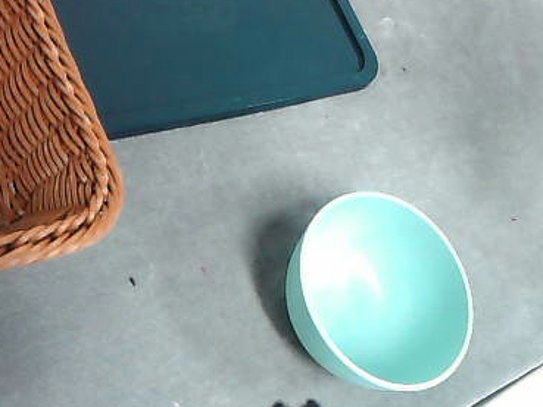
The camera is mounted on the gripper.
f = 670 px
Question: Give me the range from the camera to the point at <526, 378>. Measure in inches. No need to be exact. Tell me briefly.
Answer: Roughly 19in from the viewpoint.

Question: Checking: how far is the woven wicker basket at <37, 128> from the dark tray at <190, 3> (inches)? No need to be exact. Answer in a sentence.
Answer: My estimate is 7in.

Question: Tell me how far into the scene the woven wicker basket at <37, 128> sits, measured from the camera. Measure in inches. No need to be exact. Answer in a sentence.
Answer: It's about 14in away.

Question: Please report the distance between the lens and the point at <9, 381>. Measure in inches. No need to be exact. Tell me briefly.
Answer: Estimated at 13in.

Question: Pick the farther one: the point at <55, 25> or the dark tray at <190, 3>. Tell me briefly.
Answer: Looks like the dark tray at <190, 3>.

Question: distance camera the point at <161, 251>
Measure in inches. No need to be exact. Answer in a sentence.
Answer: It's roughly 15in from the lens.

